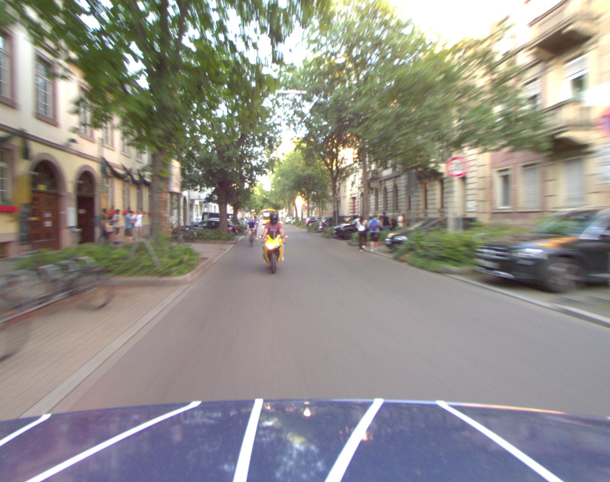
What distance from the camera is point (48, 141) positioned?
12428 millimetres

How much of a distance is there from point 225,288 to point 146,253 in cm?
315

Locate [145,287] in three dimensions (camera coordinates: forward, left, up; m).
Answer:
(7.63, 3.65, -1.05)

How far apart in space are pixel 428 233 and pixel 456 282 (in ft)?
14.1

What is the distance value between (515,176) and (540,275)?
11.4 m

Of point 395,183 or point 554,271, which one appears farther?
point 395,183

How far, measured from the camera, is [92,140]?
15.9 metres

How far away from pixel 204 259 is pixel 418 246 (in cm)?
776

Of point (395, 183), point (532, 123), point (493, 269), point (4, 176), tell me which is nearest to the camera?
point (493, 269)

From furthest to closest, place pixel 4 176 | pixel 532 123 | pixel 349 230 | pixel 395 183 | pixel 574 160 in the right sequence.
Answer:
1. pixel 395 183
2. pixel 349 230
3. pixel 574 160
4. pixel 4 176
5. pixel 532 123

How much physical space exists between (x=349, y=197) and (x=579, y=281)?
4066cm

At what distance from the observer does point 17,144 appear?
10.7 meters

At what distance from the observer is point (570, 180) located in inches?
566

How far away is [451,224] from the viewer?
1170 centimetres

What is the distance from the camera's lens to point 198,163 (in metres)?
19.4

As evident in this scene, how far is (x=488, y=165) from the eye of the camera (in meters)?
19.0

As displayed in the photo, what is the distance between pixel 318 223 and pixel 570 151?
2412 cm

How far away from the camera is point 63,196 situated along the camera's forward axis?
13604 mm

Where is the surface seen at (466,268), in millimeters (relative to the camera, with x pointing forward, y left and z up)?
(10154, -4162, -701)

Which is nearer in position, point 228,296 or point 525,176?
point 228,296

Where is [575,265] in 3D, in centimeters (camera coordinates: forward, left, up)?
(761, -509, -44)

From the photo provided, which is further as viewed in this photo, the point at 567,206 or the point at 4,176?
the point at 567,206

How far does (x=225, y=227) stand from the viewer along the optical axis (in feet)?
70.3
